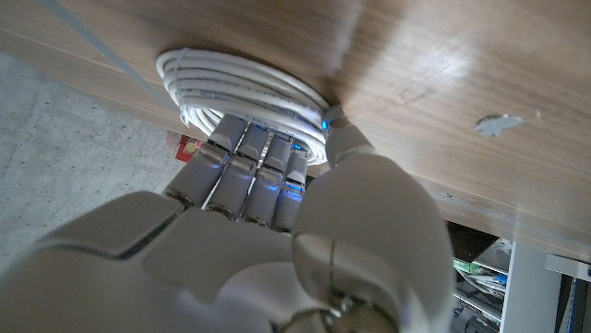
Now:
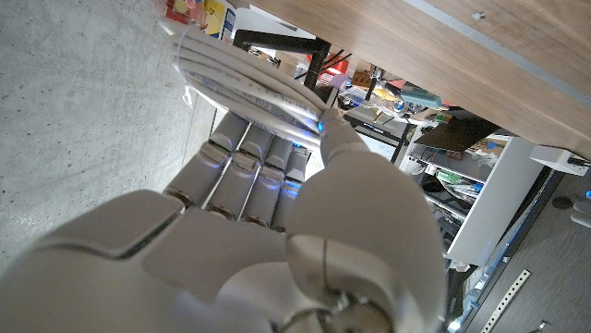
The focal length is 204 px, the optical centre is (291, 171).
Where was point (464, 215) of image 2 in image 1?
[498, 312]
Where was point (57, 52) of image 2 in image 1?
[71, 213]
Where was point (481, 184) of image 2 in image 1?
[505, 276]
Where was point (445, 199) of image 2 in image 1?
[470, 291]
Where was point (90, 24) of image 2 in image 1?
[107, 180]
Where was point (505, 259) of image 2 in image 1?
out of view
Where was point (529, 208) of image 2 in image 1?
[571, 305]
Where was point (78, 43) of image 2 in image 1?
[92, 199]
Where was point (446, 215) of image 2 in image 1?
[476, 314]
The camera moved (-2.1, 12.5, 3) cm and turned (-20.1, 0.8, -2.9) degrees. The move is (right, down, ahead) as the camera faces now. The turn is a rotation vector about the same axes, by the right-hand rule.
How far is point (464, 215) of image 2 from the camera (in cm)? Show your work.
Same point in image 1: (498, 312)
Lens distortion: small, but non-square pixels can throw off triangulation
Estimated depth ≈ 180.2 cm
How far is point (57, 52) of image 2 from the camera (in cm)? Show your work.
Same point in image 1: (71, 213)
Lens distortion: small, but non-square pixels can throw off triangulation
Estimated depth ≈ 41.7 cm
